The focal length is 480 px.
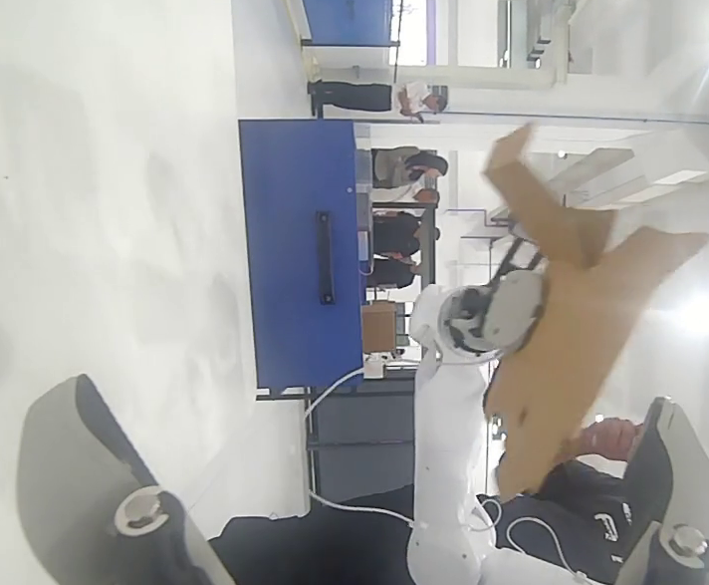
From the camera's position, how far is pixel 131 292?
0.358 meters

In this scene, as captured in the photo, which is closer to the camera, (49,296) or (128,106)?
(49,296)

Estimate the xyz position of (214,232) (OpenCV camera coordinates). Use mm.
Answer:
(-150, -62, 555)

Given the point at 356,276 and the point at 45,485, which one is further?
the point at 356,276

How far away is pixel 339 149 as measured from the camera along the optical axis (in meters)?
0.762

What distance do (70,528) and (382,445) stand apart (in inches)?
191.54

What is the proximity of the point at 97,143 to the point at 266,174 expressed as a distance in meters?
0.419

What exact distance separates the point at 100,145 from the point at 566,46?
6704 mm

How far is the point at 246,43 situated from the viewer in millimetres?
3429

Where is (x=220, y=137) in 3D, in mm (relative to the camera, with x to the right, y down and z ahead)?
(-151, -174, 602)

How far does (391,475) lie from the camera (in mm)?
4664

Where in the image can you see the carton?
(567, 304)

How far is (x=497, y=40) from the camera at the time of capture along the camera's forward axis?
649.5 cm

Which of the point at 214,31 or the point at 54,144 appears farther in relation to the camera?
the point at 214,31

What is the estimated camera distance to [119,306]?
1.114 feet

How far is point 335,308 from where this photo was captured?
75.7 cm

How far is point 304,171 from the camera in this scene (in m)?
0.754

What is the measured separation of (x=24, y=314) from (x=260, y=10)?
4.155 metres
